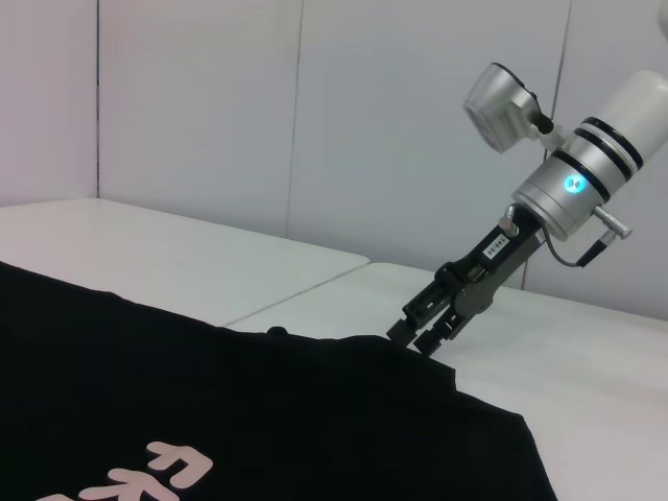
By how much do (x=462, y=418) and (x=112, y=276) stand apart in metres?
0.439

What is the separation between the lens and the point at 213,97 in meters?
1.001

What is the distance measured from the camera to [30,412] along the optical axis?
0.425 m

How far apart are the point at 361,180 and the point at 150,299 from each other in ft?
1.277

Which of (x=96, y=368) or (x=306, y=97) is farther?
(x=306, y=97)

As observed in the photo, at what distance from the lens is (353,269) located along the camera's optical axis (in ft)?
2.805

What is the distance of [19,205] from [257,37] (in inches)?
18.06

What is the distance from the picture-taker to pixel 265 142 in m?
0.981

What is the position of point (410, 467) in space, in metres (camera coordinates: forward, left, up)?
(0.399, -0.052, -0.133)

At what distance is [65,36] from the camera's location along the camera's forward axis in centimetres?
101.7

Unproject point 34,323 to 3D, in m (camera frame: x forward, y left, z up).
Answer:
(0.568, 0.258, -0.061)

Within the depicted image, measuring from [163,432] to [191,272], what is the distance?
1.192 ft

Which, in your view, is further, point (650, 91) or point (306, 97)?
point (306, 97)

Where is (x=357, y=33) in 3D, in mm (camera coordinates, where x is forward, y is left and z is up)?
(891, -43, 308)

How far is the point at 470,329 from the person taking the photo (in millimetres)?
667

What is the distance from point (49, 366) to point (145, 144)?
0.644 metres

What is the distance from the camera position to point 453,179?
875 mm

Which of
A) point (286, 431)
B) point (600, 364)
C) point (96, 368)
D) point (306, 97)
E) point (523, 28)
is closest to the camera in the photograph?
point (286, 431)

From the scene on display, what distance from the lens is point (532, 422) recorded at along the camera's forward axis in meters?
0.480

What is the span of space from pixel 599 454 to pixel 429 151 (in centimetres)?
52.3

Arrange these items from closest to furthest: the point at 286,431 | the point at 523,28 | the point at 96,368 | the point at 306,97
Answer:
1. the point at 286,431
2. the point at 96,368
3. the point at 523,28
4. the point at 306,97

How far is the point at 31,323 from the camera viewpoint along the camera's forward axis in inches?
22.32

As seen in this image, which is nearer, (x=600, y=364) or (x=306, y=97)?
(x=600, y=364)
